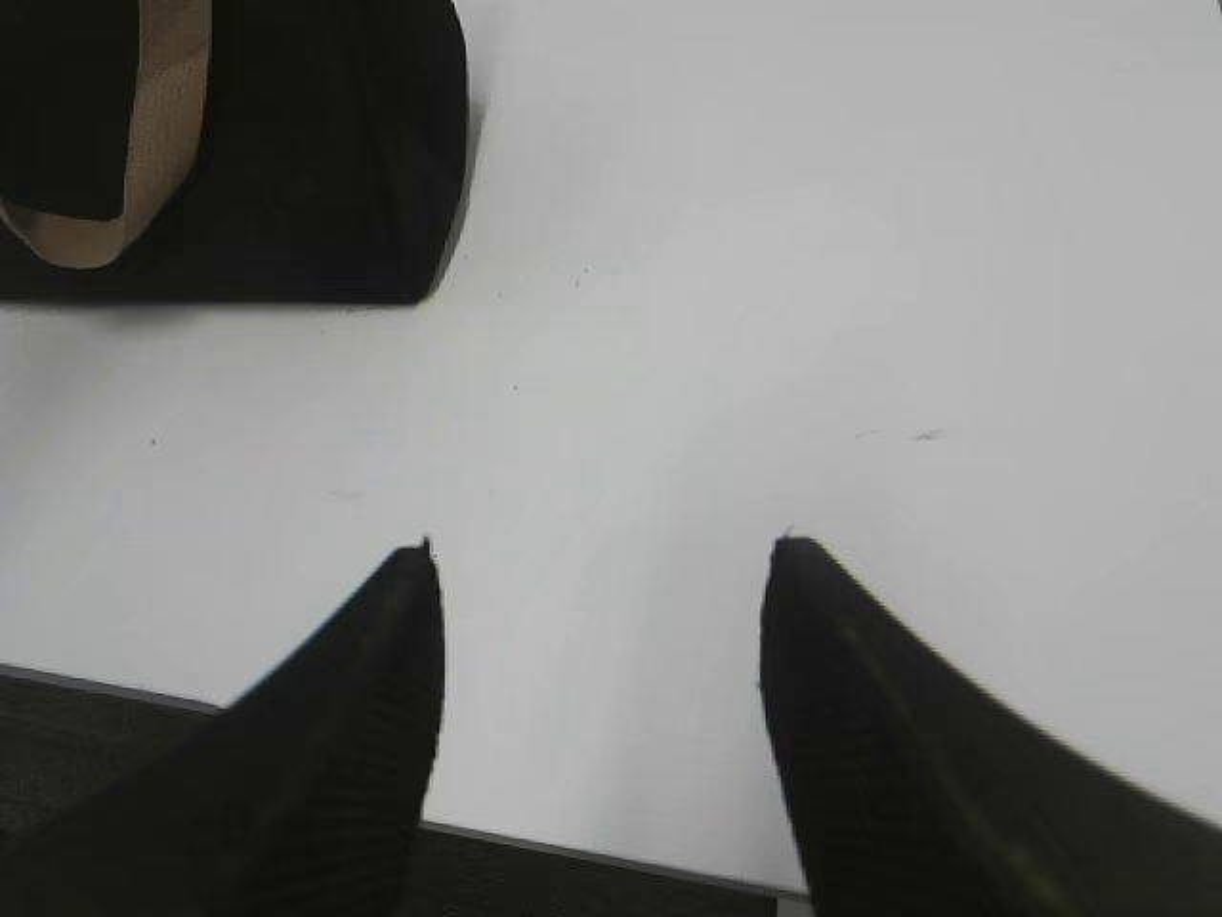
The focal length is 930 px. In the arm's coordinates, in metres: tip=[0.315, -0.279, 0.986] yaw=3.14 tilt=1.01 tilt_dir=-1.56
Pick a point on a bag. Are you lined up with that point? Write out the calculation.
Bag: pixel (289, 155)
Where the gripper would land if it went straight down: (616, 867)
Gap right in the picture ~ -0.118 m
Gap up in the picture ~ 0.240 m
Picture right, in the arm's axes = (cos(yaw), sin(yaw)) = (cos(3.14), sin(3.14)) = (-1.000, 0.002)
Picture up, in the arm's axes = (-sin(yaw), cos(yaw)) = (-0.002, -1.000)
Move = gap right * picture right + gap up * picture up = -0.118 * (-1.000, 0.002) + 0.240 * (-0.002, -1.000) = (0.118, -0.240) m
Target = tip + move = (0.315, -0.279) + (0.118, -0.240) = (0.433, -0.519) m
Length of the move = sqrt(0.118**2 + (-0.240)**2) = 0.267 m
Lined up (within 0.02 m)? 0.267 >= 0.02, so no
